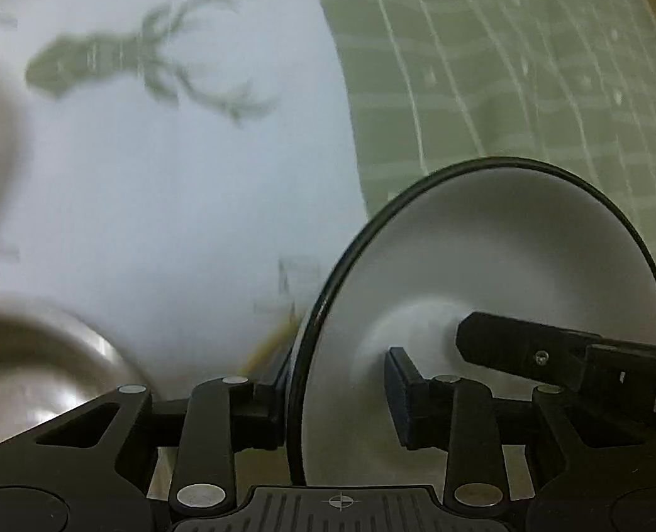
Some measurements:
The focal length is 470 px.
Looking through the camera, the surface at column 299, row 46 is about 29.9 cm away.
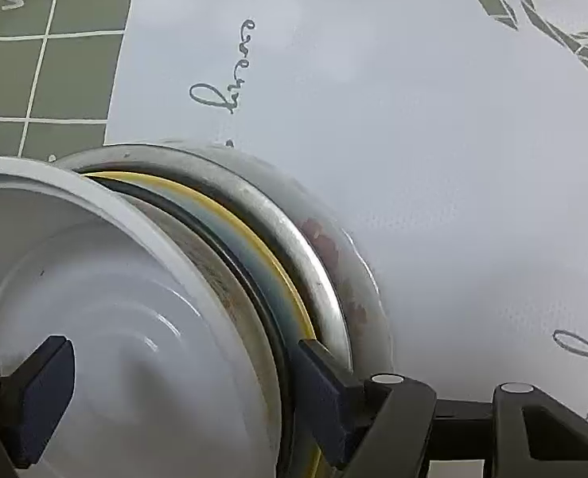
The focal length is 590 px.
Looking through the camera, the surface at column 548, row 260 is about 23.1 cm away.
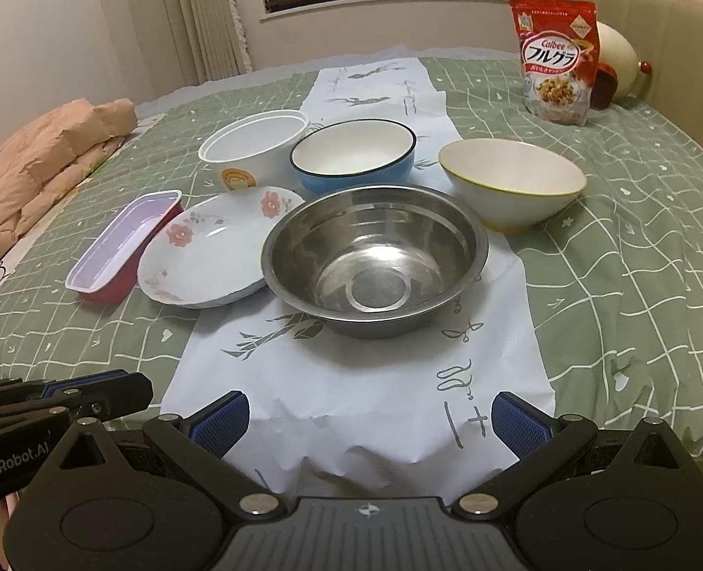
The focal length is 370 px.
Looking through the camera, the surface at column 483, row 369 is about 23.1 cm away.
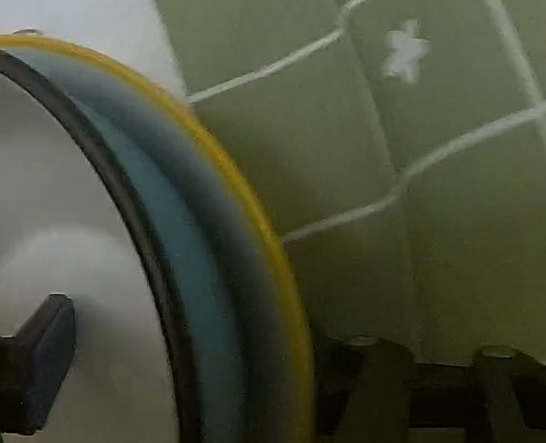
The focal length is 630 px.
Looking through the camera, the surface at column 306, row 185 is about 16.4 cm away.
